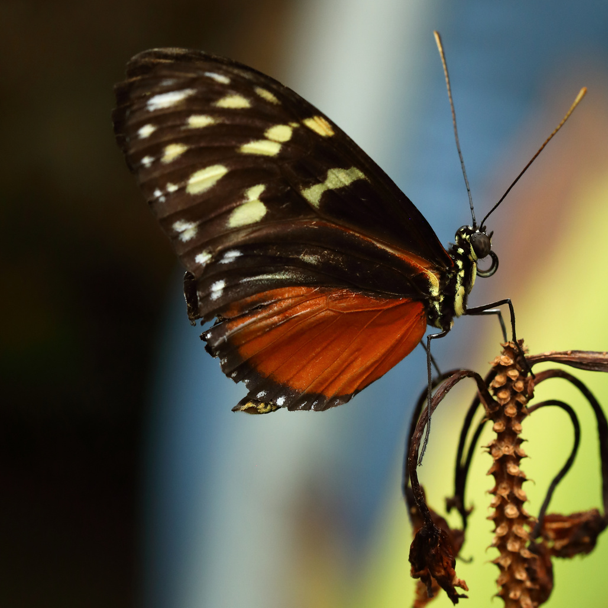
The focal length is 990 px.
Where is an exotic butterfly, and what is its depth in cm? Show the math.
Position in the image: (286, 232)
Edge pixels: (132, 58), (400, 356)
Span in pixels = √((400 - 132)² + (356 - 58)²) = 401 px
Real span ≈ 4.2 cm
Distance = focal length × real span / span in pixels = 990 × 4.2 / 401 = 10.4 cm
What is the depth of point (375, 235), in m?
0.105
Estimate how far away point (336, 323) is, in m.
0.107
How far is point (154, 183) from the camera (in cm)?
10.1
